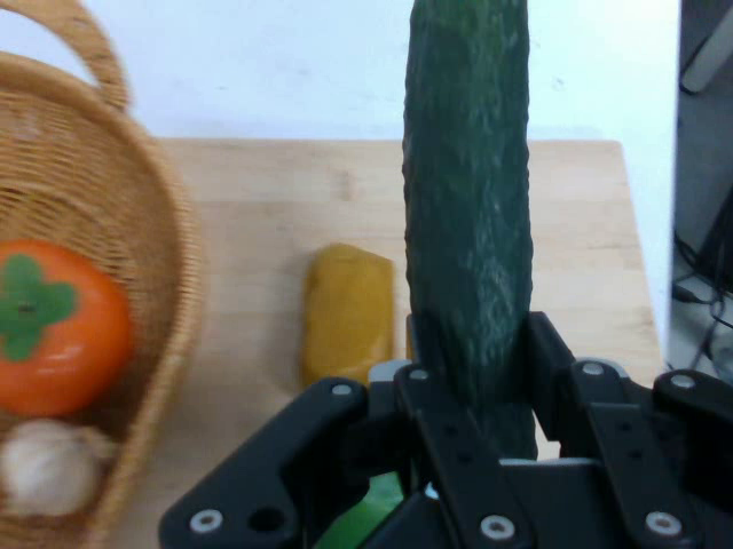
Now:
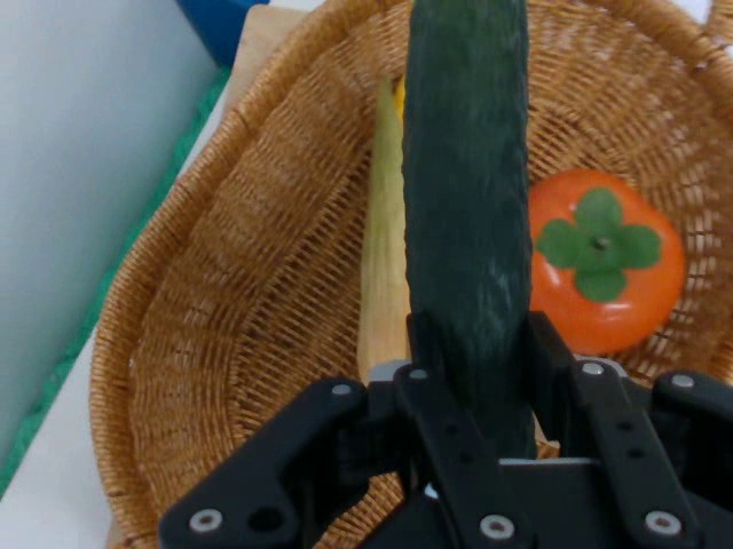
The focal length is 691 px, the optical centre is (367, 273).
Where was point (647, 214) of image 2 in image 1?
[69, 271]
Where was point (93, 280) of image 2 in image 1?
out of view
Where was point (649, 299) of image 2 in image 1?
[76, 349]
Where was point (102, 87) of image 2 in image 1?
out of view
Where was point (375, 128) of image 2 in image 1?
out of view
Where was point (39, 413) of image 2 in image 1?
out of view
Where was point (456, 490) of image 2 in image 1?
on the gripper
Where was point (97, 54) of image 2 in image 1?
out of view
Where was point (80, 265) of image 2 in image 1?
out of view
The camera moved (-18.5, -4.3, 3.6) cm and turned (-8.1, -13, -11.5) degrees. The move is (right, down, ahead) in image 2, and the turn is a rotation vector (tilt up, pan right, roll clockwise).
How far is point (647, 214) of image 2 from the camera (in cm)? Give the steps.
In image 1: (69, 271)
Lens distortion: small
With the camera's turn undone = (69, 271) rotated by (8.1, 13, 11.5) degrees = (253, 135)
Disparity in x = 253 − 647 = -394 px
Pixels from centre = 253 − 367 = -114 px
Depth = (focal length × move right − pixels from centre × move ahead) ÷ disparity = (691 × (-18.5) − (-114) × 3.6) ÷ (-394) = (-12783.5 − (-410.4)) ÷ (-394) = -12373.1 ÷ (-394) = 31.4 cm
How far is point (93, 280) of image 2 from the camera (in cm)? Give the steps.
In image 1: out of view, so can't triangulate
Depth ≈ 70.6 cm
